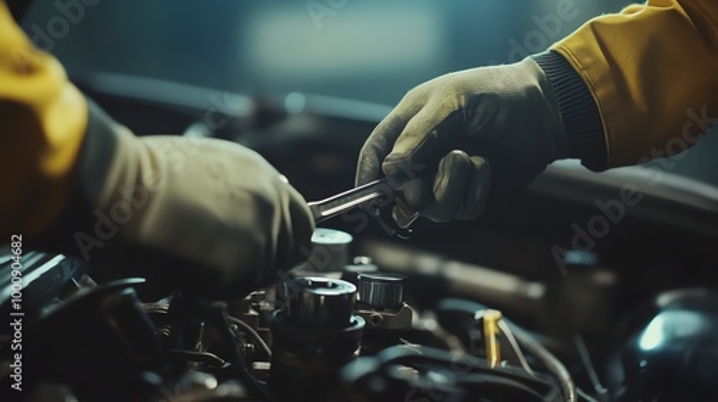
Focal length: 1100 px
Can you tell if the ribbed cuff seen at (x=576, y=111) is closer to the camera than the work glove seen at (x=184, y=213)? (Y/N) N.
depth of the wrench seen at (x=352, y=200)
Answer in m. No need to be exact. 0.70 metres.
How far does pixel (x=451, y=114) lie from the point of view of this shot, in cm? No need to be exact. 77 centimetres.
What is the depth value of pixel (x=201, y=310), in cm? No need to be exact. 65 centimetres.
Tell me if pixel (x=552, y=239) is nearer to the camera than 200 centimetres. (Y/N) Y.
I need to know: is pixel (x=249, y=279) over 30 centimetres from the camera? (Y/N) Y.
